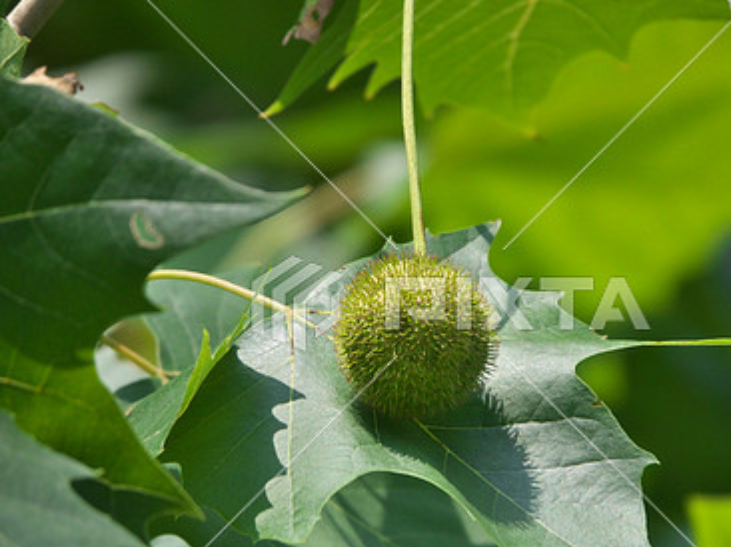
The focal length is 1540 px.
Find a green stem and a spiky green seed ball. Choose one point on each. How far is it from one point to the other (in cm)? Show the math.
Green stem: at (232, 290), depth ≈ 27.4 cm
Spiky green seed ball: at (414, 336), depth ≈ 26.1 cm
Difference in the image plane ≈ 3.4 cm
Depth difference = 27.4 - 26.1 = 1.3 cm
Total distance = √(difference in the image plane² + depth difference²) = √(3.4² + 1.3²) = 3.6 cm
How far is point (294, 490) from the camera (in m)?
0.244
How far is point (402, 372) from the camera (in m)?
0.258
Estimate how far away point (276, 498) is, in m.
0.243
